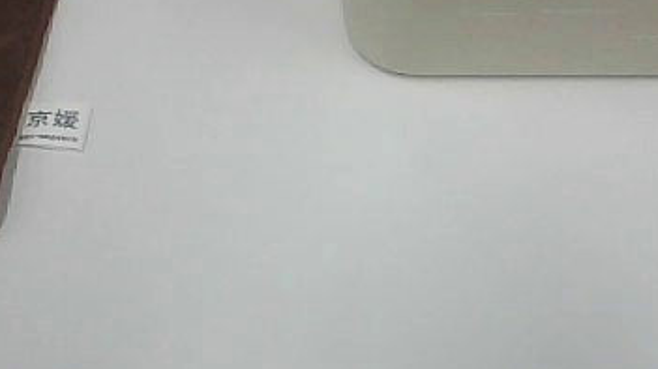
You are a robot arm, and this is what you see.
Please work out how wide the small white tag at 53,126 is. A rough figure will do.
Answer:
roughly 3 cm
For this image, determine the depth of the small white tag at 53,126. A rough figure will do.
Answer:
roughly 44 cm
